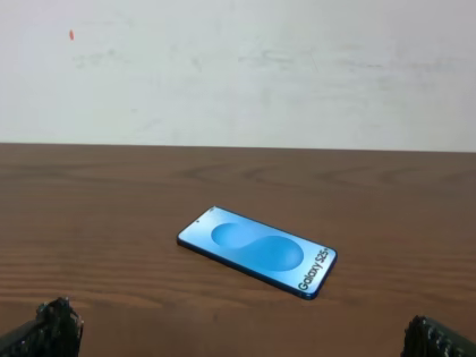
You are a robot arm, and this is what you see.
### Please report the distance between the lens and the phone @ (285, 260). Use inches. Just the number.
14.6

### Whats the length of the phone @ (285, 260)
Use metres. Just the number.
0.156

